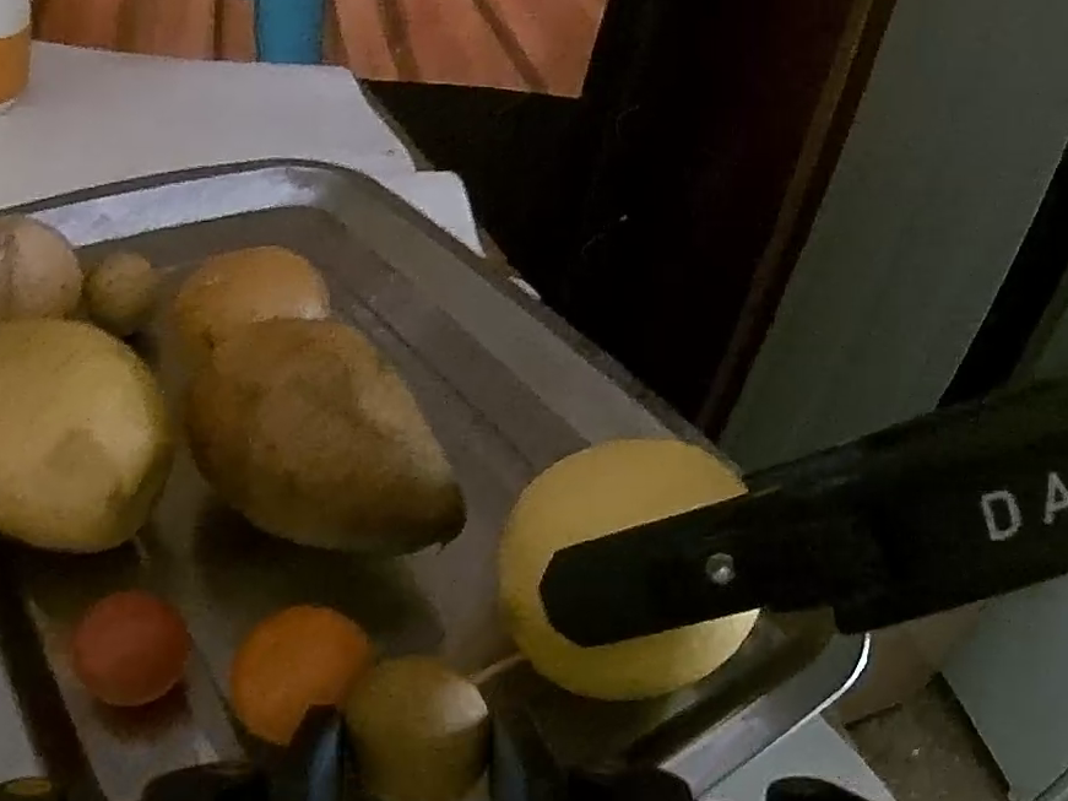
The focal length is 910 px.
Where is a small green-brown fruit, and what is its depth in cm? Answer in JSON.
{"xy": [418, 726], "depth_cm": 14.3}
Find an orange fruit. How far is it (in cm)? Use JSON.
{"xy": [299, 665], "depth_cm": 17.0}
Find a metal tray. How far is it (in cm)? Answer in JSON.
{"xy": [569, 371], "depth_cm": 27.8}
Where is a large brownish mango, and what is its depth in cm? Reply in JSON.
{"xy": [318, 438], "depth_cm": 19.1}
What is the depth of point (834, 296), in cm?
76.2
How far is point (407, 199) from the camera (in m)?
0.376
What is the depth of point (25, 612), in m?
0.192
